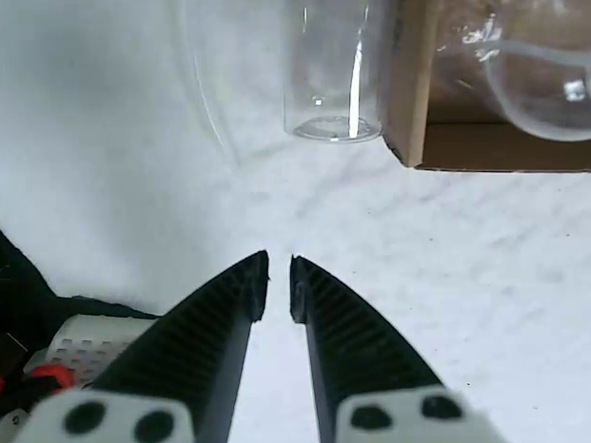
How much further away from here is the surface at (548, 80) than the surface at (195, 379)? [millimetres]

98 mm

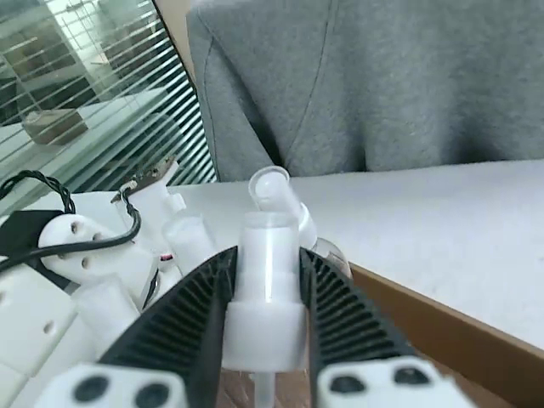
How much further away from here is the surface at (421, 143) than the surface at (501, 359)? [millimetres]

185 mm

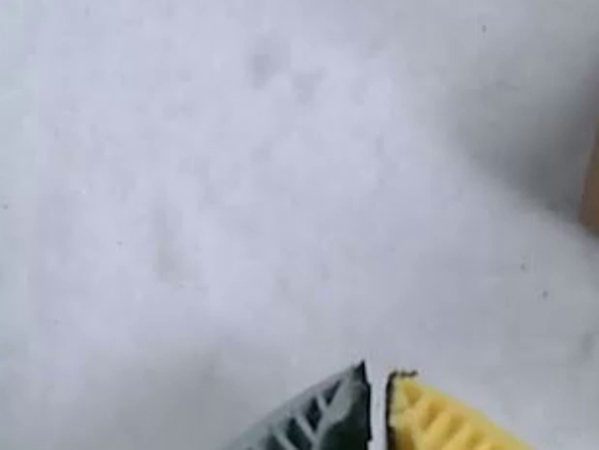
How much further away from here is the surface at (0, 6) than the surface at (233, 431)? [millimetres]

69 mm

